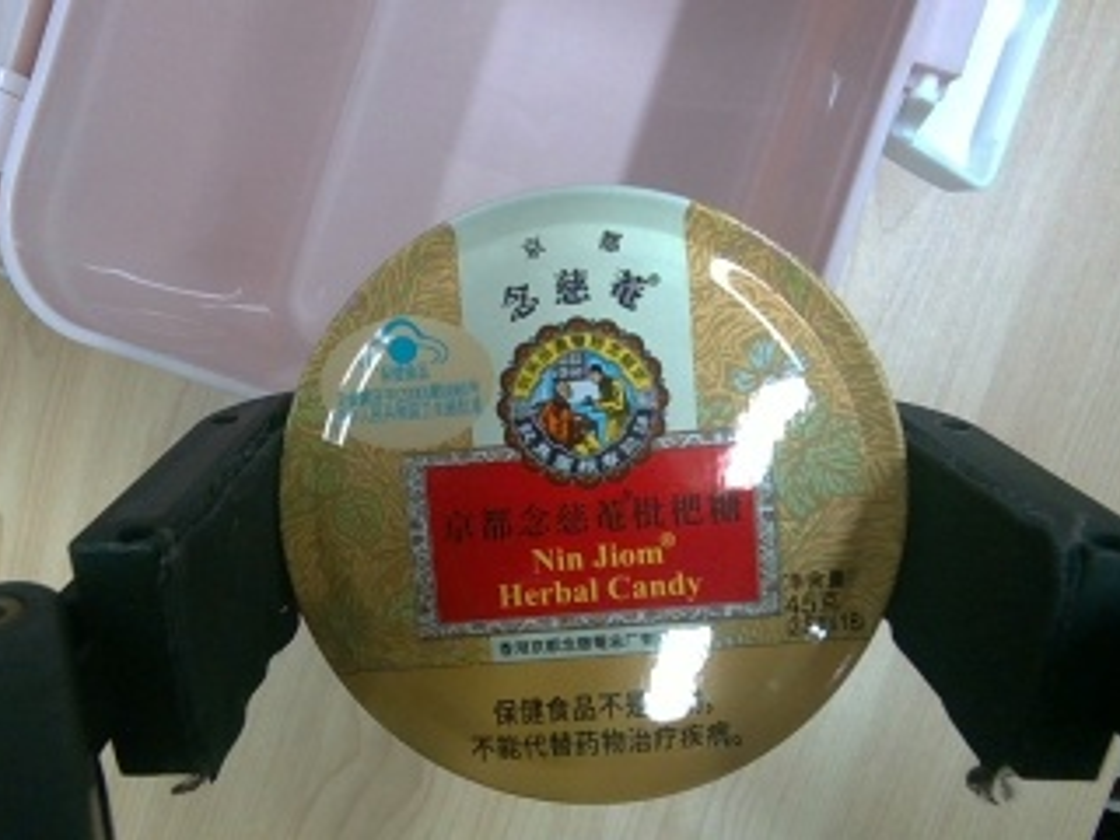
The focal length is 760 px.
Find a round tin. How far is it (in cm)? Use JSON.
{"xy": [593, 477], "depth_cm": 8.2}
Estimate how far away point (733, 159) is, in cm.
25.1
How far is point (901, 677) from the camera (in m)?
0.25
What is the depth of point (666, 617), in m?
0.08
